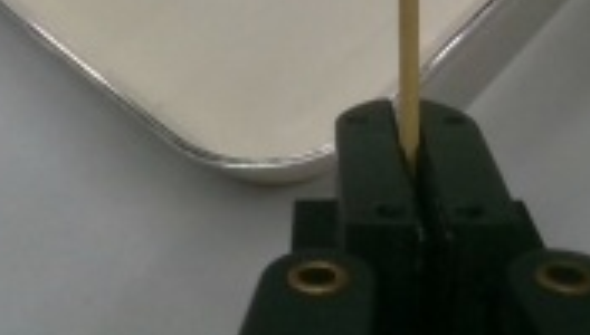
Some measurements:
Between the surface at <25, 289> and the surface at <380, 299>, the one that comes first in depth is the surface at <380, 299>.
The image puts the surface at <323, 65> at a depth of 18 centimetres.
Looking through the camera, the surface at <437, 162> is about 9 centimetres away.
